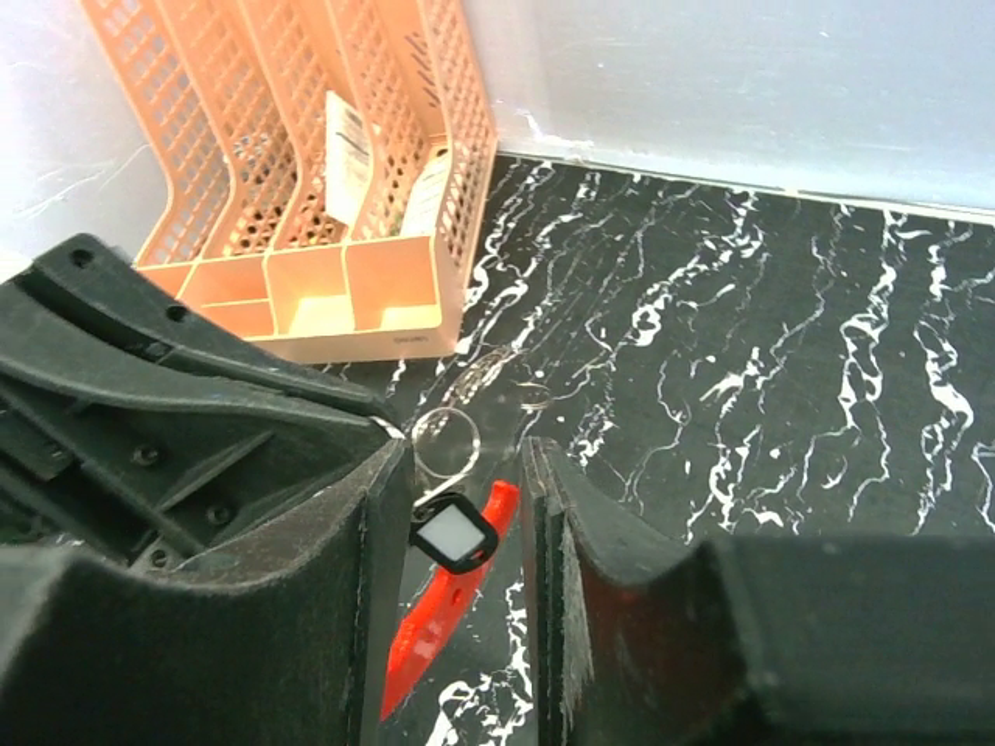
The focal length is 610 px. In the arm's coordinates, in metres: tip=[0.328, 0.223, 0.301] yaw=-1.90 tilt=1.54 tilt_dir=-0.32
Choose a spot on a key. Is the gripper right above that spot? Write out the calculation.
Key: at (454, 533)
Spot straight below the gripper: (609, 684)
Gap right in the picture ≈ -0.018 m
Gap up in the picture ≈ -0.001 m
Picture right, in the arm's axes = (cos(yaw), sin(yaw)) = (cos(-1.90), sin(-1.90)) = (-0.323, -0.946)
Picture up, in the arm's axes = (-sin(yaw), cos(yaw)) = (0.946, -0.323)
Move = gap right × picture right + gap up × picture up = -0.018 × (-0.323, -0.946) + (-0.001) × (0.946, -0.323) = (0.005, 0.017) m
Target = tip + move = (0.328, 0.223) + (0.005, 0.017) = (0.333, 0.240) m
Length of the move = √(0.005² + 0.017²) = 0.018 m
Lined up (within 0.02 m)? 0.018 < 0.02, so yes
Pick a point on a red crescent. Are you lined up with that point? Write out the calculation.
Red crescent: at (443, 614)
Spot straight below the gripper: (609, 684)
Gap right in the picture ≈ -0.034 m
Gap up in the picture ≈ -0.012 m, after correcting for the viewing angle (in raw pixels, the point is above the landing spot)
Picture right, in the arm's axes = (cos(yaw), sin(yaw)) = (cos(-1.90), sin(-1.90)) = (-0.323, -0.946)
Picture up, in the arm's axes = (-sin(yaw), cos(yaw)) = (0.946, -0.323)
Move = gap right × picture right + gap up × picture up = -0.034 × (-0.323, -0.946) + (-0.012) × (0.946, -0.323) = (0.000, 0.036) m
Target = tip + move = (0.328, 0.223) + (0.000, 0.036) = (0.328, 0.259) m
Length of the move = √(0.000² + 0.036²) = 0.036 m
Lined up (within 0.02 m)? 0.036 ≥ 0.02, so no
